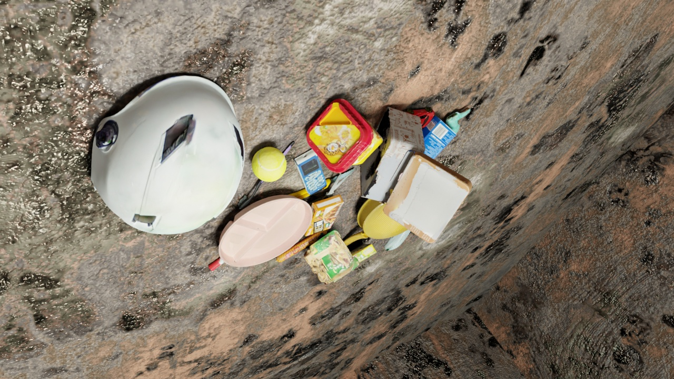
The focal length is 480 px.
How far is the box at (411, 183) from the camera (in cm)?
101.7
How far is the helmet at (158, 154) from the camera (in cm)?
73.5
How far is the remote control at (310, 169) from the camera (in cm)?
104.4
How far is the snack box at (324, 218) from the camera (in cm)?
119.0
